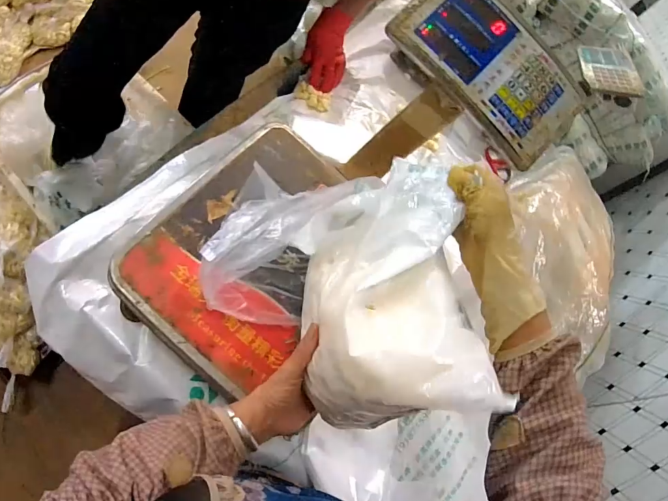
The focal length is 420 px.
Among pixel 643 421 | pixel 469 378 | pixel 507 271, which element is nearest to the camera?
pixel 469 378

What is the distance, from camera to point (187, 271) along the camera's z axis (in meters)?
0.450

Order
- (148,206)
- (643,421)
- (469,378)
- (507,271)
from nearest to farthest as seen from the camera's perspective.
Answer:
(469,378) → (507,271) → (148,206) → (643,421)

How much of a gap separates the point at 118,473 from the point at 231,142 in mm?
485

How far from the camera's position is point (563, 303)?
705 millimetres

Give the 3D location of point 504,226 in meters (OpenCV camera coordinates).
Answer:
(0.147, -0.021, 0.341)

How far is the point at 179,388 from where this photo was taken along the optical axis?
18.81 inches

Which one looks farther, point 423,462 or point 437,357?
point 423,462

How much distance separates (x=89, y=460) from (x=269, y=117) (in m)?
0.581

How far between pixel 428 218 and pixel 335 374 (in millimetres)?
157

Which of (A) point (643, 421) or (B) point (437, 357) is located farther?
(A) point (643, 421)

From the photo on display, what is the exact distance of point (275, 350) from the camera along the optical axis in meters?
0.464

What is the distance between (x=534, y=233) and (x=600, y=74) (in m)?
0.459

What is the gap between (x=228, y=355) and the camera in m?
0.440

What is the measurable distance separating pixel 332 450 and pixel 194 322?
266mm

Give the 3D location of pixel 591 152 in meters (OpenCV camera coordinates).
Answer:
(0.907, -0.337, 1.238)

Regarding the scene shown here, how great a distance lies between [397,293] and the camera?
1.144 feet

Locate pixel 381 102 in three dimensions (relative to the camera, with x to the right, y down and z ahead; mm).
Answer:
(108, -314, 859)

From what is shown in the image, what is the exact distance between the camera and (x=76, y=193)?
841mm

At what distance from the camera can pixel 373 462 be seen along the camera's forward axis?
0.556 m

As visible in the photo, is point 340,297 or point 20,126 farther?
point 20,126

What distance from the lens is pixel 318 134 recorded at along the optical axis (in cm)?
71.6

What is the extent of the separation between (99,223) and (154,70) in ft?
4.148
